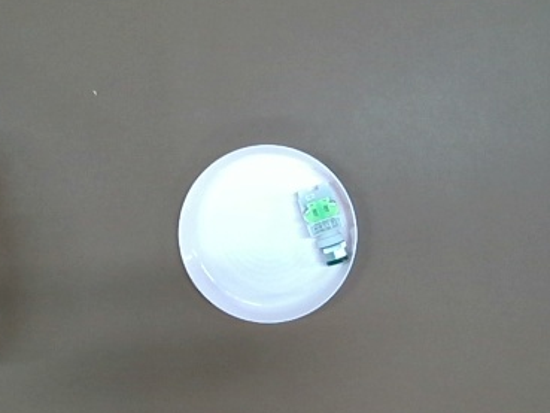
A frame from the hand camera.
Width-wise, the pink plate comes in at 0.185 m.
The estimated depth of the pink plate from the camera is 0.609 m.
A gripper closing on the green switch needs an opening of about 0.040 m.
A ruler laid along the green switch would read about 0.081 m.
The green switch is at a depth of 0.581 m.
